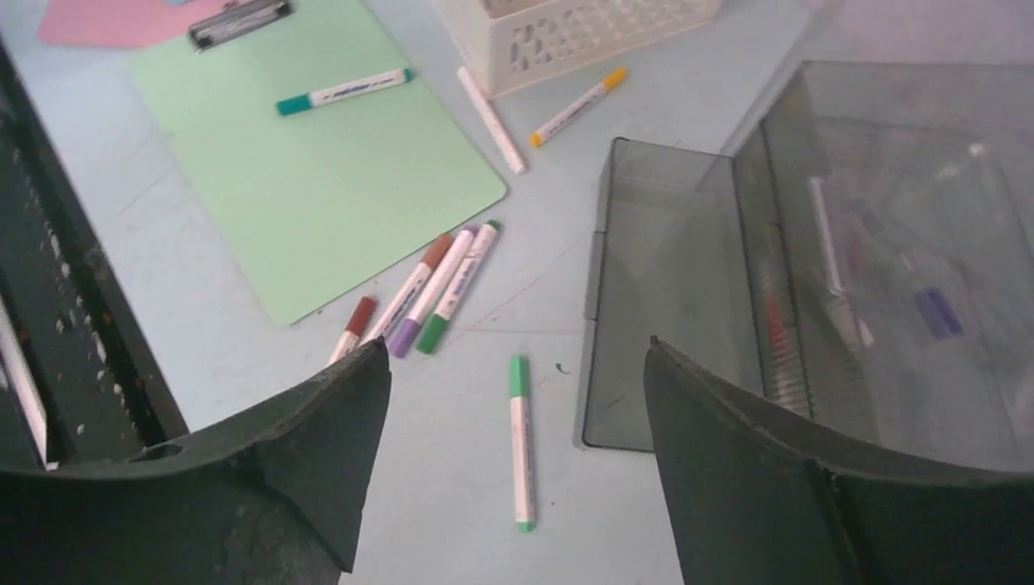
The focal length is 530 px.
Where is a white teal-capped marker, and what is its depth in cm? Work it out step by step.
Position in the image: (303, 102)
Opposite edges: (278, 109), (411, 72)
Size in the image = sqrt((411 - 278)^2 + (109 - 72)^2) = 138 px
Physical size ≈ 12.2 cm
Depth = focal length * physical size / size in the image = 530 * 12.2 / 138 = 46.9 cm
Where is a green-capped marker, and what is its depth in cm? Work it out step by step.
Position in the image: (435, 326)
Opposite edges: (422, 351), (492, 221)
Size in the image = sqrt((492 - 422)^2 + (351 - 221)^2) = 148 px
Physical size ≈ 11.9 cm
Depth = focal length * physical size / size in the image = 530 * 11.9 / 148 = 42.6 cm
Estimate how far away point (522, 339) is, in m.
0.414
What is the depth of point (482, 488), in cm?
37.5
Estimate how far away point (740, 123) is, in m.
0.497
